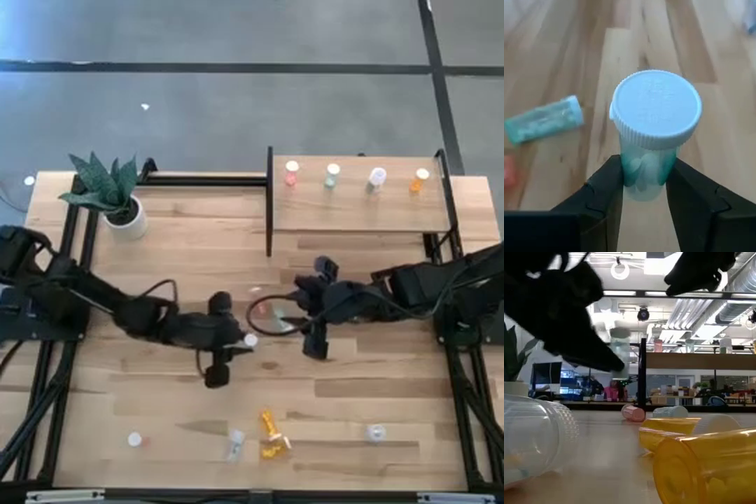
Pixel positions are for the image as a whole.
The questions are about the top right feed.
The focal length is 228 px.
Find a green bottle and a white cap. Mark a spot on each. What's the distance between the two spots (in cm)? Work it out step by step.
Green bottle: at (542, 120), depth: about 19.0 cm
White cap: at (655, 110), depth: about 6.3 cm
Gap across the image: about 7.9 cm
Depth gap = 19.0 - 6.3 = 12.7 cm
Straight-line distance = sqrt(gap across the image^2 + depth gap^2) = sqrt(7.9^2 + 12.7^2) = 15.0 cm
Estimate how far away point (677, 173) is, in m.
0.086
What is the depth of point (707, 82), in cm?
24.8
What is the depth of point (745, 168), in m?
0.189
